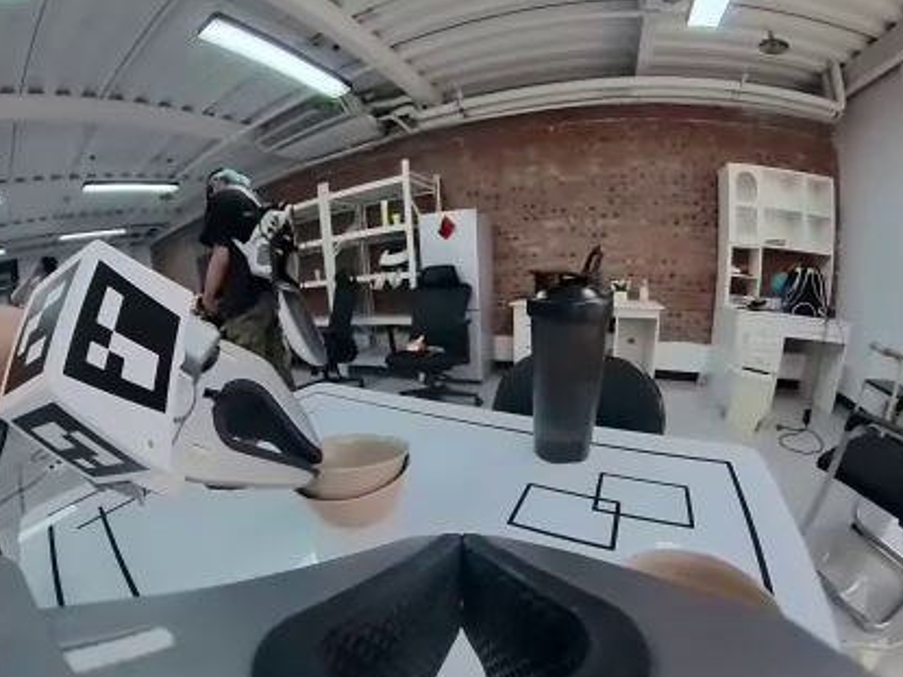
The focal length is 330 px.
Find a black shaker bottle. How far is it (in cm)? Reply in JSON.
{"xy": [573, 312], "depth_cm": 31.2}
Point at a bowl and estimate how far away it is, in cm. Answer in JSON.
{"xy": [368, 471], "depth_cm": 25.3}
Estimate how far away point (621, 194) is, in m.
2.595
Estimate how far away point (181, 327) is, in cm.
13.6
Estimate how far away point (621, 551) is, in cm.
24.0
